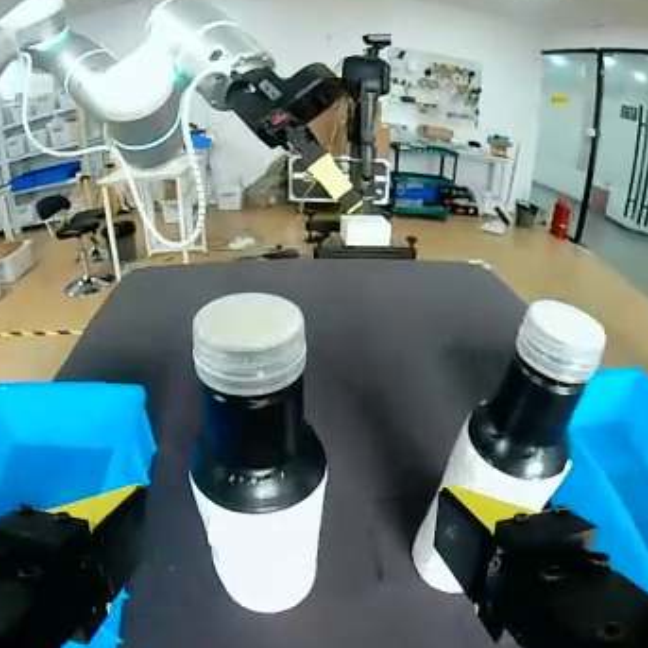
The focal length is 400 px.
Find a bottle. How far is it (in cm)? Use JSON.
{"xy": [259, 467], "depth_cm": 14.8}
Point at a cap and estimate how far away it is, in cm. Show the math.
Location: (250, 337)
Endpoints: (193, 344), (305, 344)
Apparent size = 305 − 193 = 112 px
True size ≈ 3.7 cm
Depth = focal length × true size / apparent size = 400 × 3.7 / 112 = 13.2 cm
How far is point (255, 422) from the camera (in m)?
0.136
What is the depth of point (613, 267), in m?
3.107
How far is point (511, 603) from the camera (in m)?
0.065
